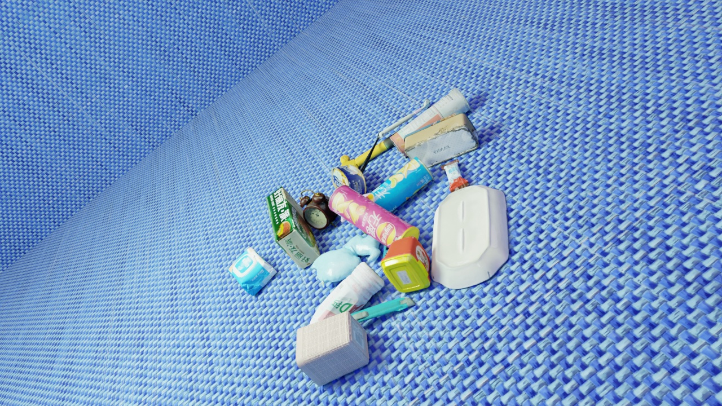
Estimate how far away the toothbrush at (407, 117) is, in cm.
145.6
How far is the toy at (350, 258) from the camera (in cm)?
117.0
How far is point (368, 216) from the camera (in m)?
1.095
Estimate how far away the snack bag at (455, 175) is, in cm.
118.1
